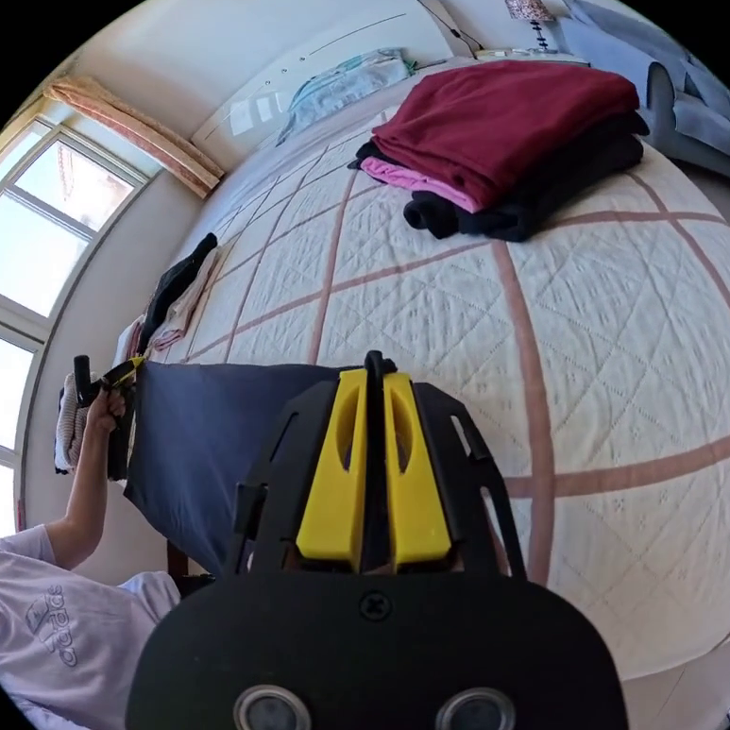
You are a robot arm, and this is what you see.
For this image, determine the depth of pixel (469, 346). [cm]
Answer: Roughly 19.0 cm
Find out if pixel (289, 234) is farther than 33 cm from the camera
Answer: Yes
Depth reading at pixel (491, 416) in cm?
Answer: Roughly 15.8 cm
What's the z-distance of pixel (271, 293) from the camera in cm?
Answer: Roughly 40.3 cm
